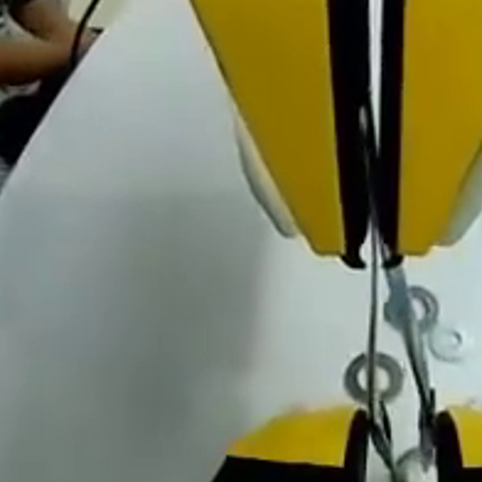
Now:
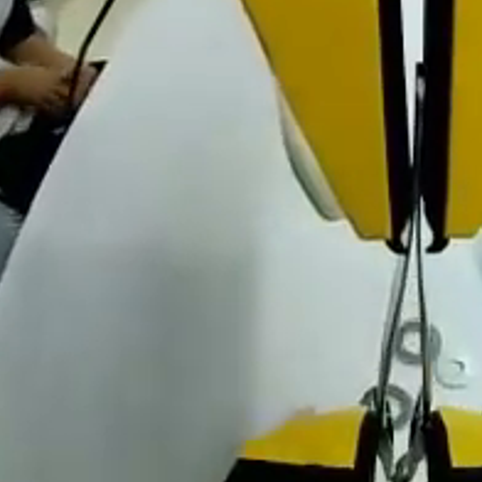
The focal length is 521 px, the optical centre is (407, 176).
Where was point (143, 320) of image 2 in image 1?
[123, 273]
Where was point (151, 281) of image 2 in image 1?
[134, 233]
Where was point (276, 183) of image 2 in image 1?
hidden
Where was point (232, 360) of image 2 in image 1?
[211, 318]
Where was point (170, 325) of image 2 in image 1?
[150, 279]
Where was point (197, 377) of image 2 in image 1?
[173, 335]
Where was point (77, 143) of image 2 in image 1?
[74, 95]
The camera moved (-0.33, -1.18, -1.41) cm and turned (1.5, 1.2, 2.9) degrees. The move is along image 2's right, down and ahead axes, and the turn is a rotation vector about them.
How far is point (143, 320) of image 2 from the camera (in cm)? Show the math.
In image 1: (123, 273)
Lens distortion: too large to triangulate
Depth by eye ≈ 19.0 cm
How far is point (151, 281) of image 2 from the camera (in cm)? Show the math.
In image 1: (134, 233)
Lens distortion: too large to triangulate
Depth by eye ≈ 20.5 cm
